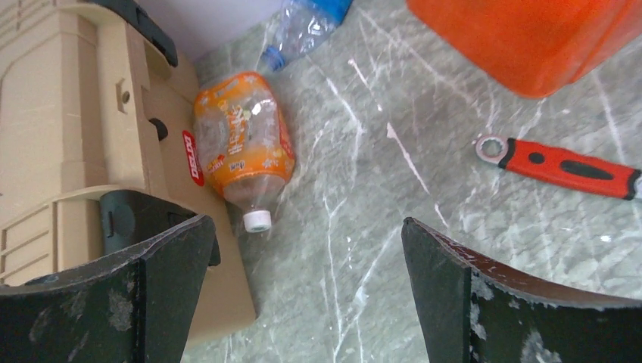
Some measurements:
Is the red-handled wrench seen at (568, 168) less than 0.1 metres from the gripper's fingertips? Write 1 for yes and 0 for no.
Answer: 0
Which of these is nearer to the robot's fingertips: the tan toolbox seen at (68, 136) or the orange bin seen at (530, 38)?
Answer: tan toolbox
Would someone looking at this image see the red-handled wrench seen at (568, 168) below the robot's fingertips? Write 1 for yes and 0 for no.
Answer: 0
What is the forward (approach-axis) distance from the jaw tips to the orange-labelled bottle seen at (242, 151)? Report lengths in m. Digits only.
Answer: 0.177
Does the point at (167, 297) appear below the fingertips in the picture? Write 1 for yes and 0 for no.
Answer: 1
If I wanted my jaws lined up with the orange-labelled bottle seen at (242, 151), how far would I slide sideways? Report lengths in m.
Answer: 0.082 left
